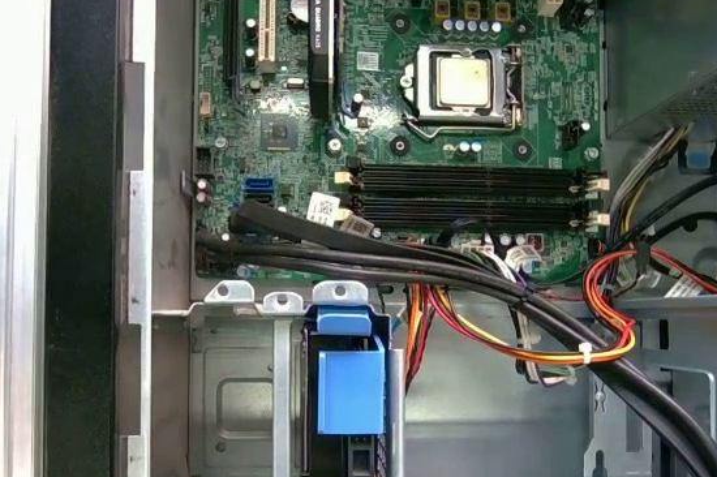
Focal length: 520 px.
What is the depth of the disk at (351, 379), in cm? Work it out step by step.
True size ≈ 2.6 cm
Edges: (351, 349), (351, 434)
Size in pixels = 434 - 349 = 85 px
Depth = focal length × true size / size in pixels = 520 × 2.6 / 85 = 15.9 cm
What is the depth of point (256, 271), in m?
0.300
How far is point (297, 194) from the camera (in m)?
0.301
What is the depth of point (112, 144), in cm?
14.1
